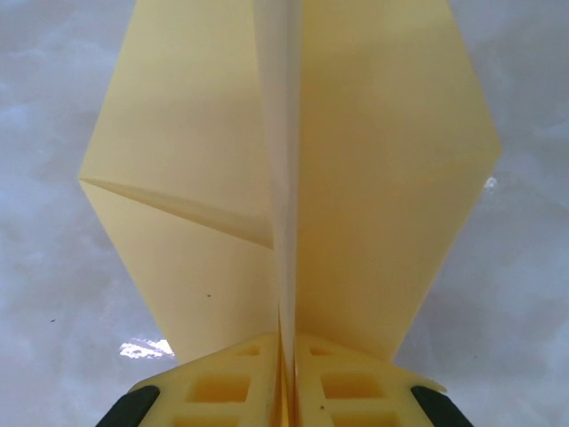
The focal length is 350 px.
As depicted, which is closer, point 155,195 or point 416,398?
point 416,398

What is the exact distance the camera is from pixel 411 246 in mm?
96

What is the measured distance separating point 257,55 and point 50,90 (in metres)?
0.06

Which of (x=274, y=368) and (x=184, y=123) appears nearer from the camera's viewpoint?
(x=274, y=368)

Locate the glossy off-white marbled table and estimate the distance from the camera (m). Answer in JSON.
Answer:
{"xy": [53, 107], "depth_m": 0.099}

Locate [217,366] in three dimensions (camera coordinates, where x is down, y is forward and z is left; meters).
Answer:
(0.031, 0.072, 0.014)

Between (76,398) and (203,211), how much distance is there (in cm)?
7.5

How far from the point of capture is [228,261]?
0.10 metres

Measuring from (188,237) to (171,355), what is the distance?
38 mm

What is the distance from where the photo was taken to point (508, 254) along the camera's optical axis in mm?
99

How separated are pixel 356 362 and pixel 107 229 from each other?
0.259 feet

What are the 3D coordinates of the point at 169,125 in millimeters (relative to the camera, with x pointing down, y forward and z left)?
(-26, 99, 33)

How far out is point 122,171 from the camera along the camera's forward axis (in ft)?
0.33

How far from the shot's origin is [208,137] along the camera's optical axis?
98 mm

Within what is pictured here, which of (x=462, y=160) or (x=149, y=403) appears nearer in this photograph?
(x=149, y=403)

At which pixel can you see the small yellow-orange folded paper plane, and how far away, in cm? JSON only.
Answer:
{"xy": [373, 169], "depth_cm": 9.4}

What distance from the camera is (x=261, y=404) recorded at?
59 mm

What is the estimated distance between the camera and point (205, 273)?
0.10 meters

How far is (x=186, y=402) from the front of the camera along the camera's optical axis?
60 millimetres
